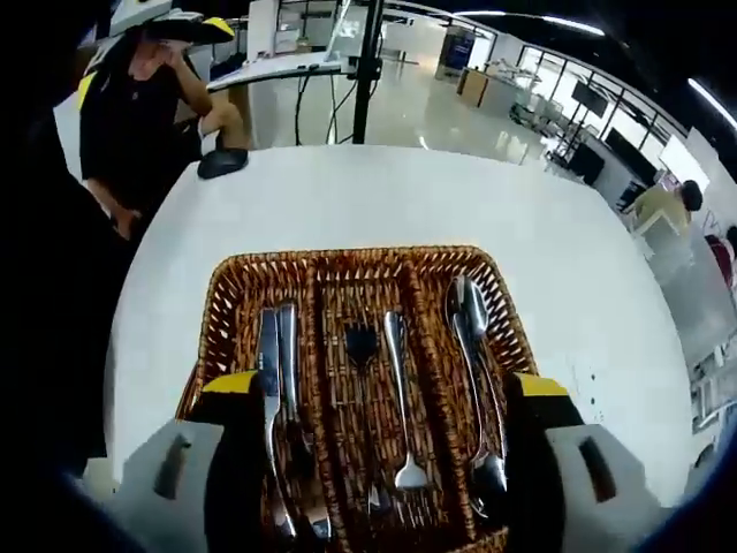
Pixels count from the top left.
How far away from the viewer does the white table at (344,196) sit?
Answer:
The camera sees the white table at (344,196) at a depth of 32.1cm.
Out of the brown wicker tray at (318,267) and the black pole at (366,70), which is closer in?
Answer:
Of the two, the brown wicker tray at (318,267) and the black pole at (366,70), the one nearest the camera is the brown wicker tray.
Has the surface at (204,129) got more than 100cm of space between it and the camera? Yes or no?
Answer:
no
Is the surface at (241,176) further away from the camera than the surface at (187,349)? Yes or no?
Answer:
yes
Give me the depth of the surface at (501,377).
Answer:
The distance from the camera to the surface at (501,377) is 18.8cm.
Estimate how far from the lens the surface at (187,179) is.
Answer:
From where the picture was taken, the surface at (187,179) is about 31.7cm away.
